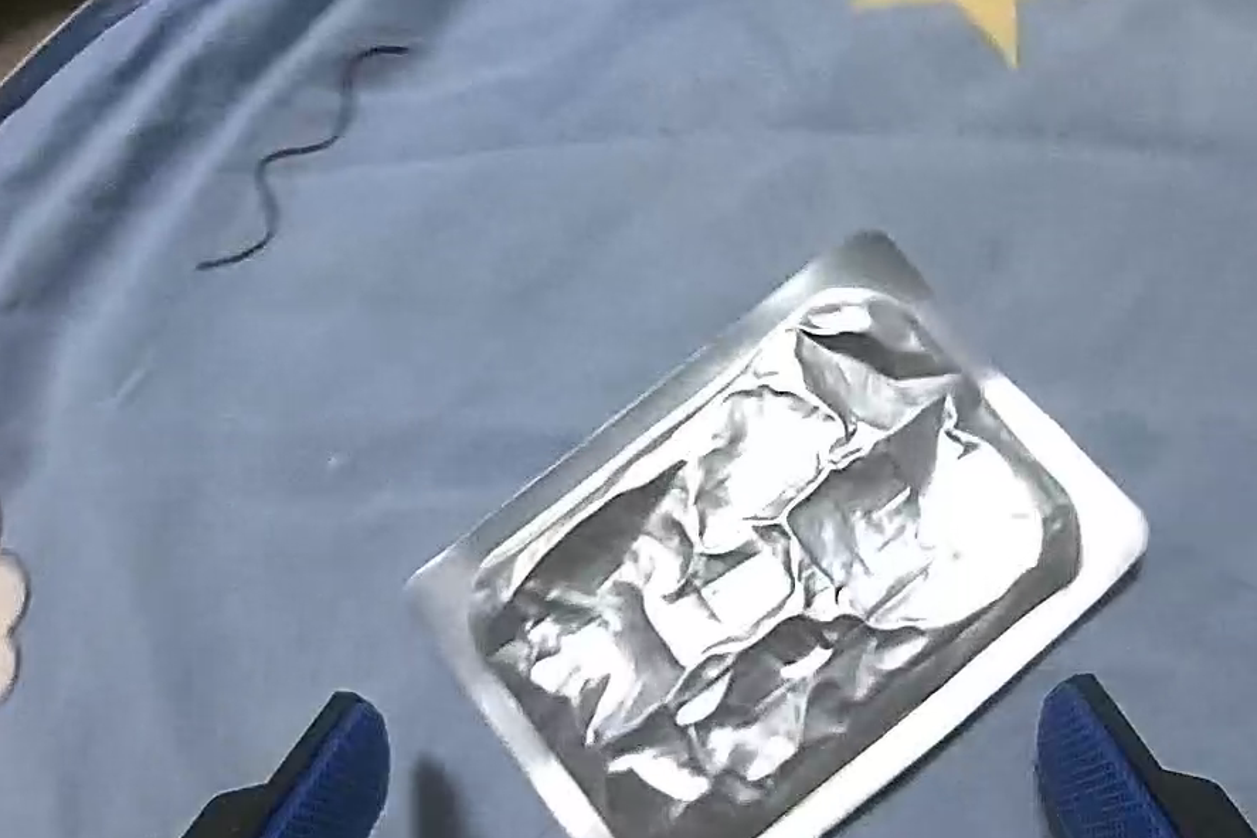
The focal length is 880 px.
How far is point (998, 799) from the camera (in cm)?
11.8
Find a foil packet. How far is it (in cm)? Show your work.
Position in the image: (753, 601)
Edges: (528, 776), (1019, 392)
Size in pixels = sqrt((1019 - 528)**2 + (776 - 392)**2) = 623 px
Real size ~ 9.6 cm
Depth = focal length * real size / size in pixels = 880 * 9.6 / 623 = 13.6 cm
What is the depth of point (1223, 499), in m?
0.124
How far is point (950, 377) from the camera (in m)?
0.133
